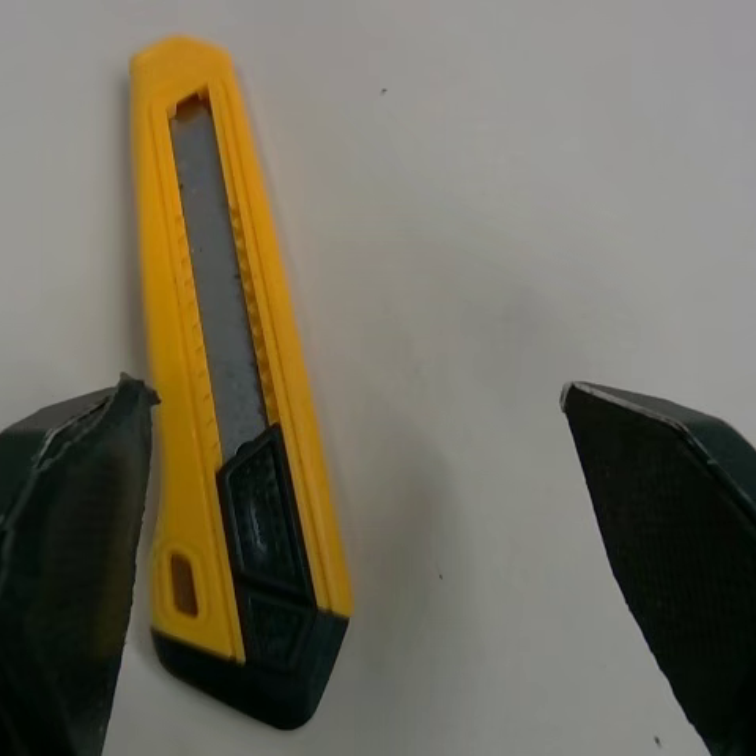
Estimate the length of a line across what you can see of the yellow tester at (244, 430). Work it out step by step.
Physical size ≈ 14.0 cm
Edges: (229, 58), (257, 717)
Size in the image = sqrt((257 - 229)^2 + (717 - 58)^2) = 660 px
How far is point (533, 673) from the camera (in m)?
0.103
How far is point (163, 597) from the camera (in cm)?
10.8
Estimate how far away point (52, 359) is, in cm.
12.1
